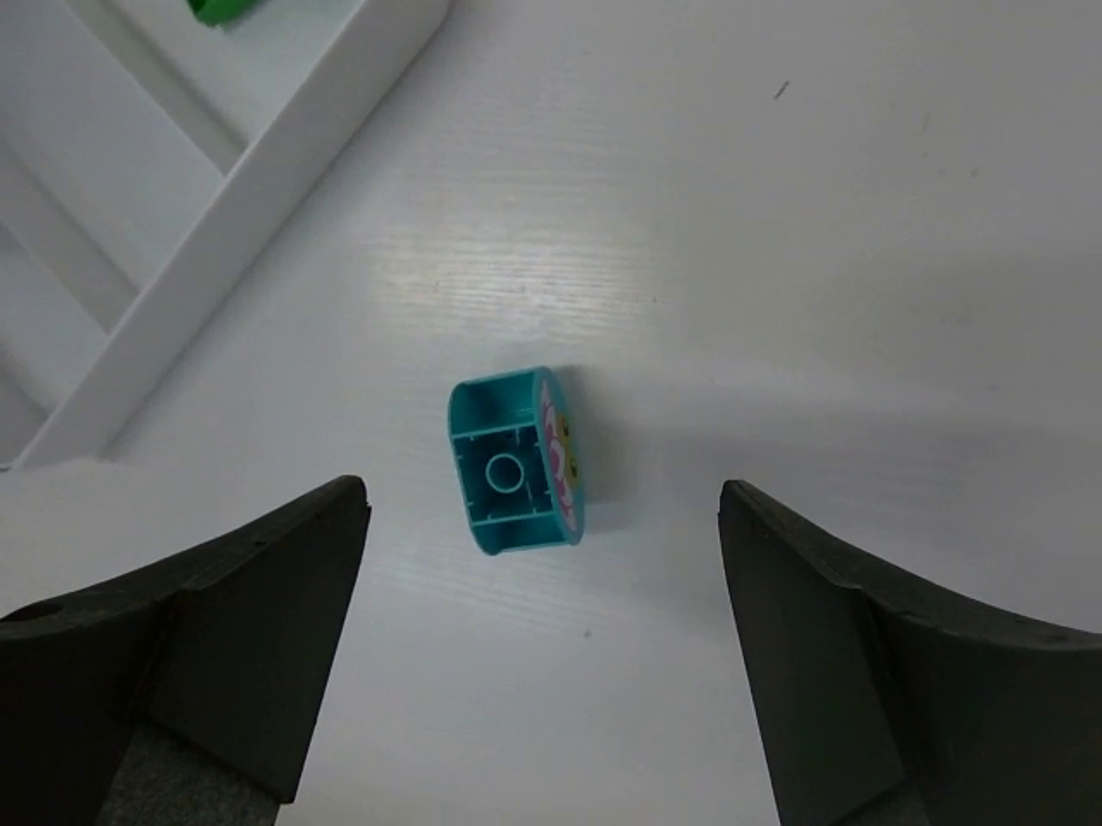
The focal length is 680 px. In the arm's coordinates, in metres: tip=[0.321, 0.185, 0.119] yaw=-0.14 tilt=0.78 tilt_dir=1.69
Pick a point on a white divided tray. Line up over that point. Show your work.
White divided tray: at (166, 138)
Where the gripper would land: (621, 426)
Gap right in the image ≈ -0.186 m
Gap up in the image ≈ 0.112 m
Image right, in the arm's axes = (cos(yaw), sin(yaw)) = (cos(-0.14), sin(-0.14)) = (0.990, -0.140)
Image up, in the arm's axes = (-sin(yaw), cos(yaw)) = (0.140, 0.990)
Move = gap right · image right + gap up · image up = -0.186 · (0.990, -0.140) + 0.112 · (0.140, 0.990) = (-0.168, 0.137) m
Goal = tip + move = (0.321, 0.185) + (-0.168, 0.137) = (0.153, 0.322) m
Distance to move = √((-0.168)² + 0.137²) = 0.217 m
Already lined up (within 0.02 m)? 0.217 ≥ 0.02, so no
